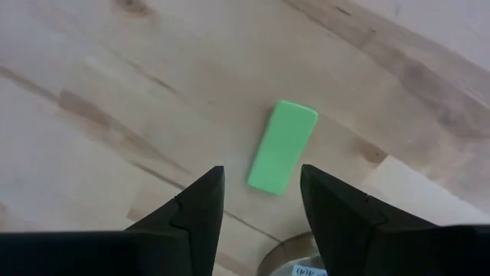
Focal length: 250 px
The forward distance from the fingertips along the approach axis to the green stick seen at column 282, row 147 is 0.027 metres.
